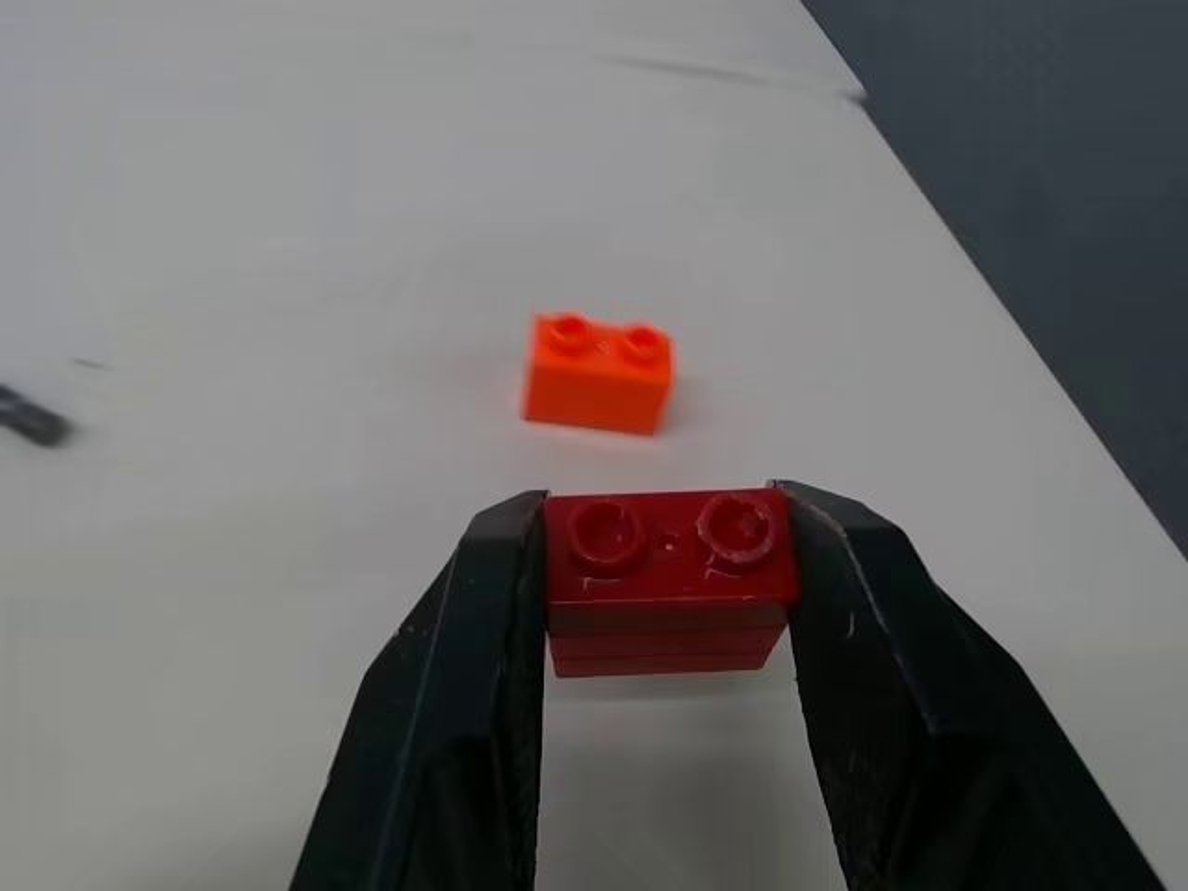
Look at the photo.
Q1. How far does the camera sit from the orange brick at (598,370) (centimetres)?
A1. 15.9 centimetres

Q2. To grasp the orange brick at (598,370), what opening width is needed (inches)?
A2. 1.3 inches

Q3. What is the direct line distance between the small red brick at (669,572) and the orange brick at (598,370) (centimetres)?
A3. 7.9 centimetres

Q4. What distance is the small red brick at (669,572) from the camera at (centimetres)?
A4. 8.7 centimetres

